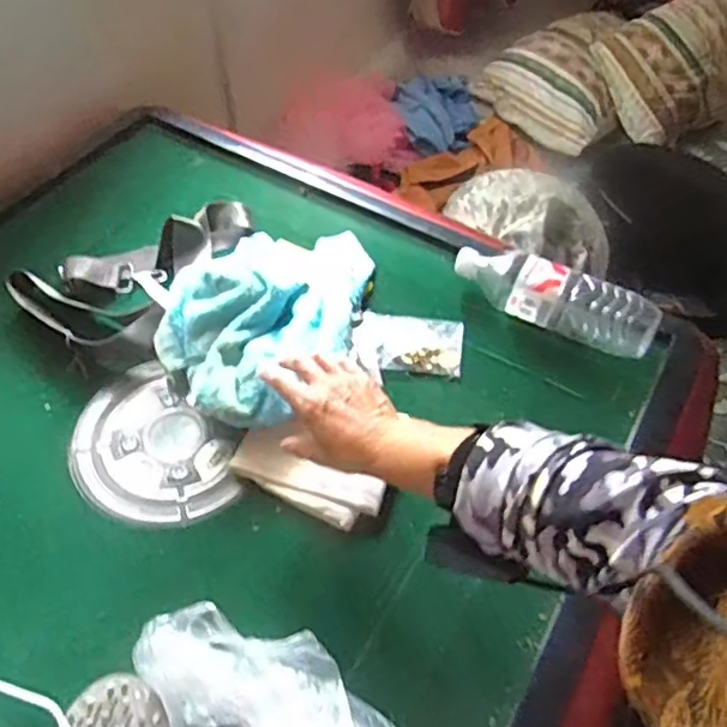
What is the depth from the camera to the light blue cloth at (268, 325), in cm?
72.4
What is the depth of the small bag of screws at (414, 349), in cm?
75.2
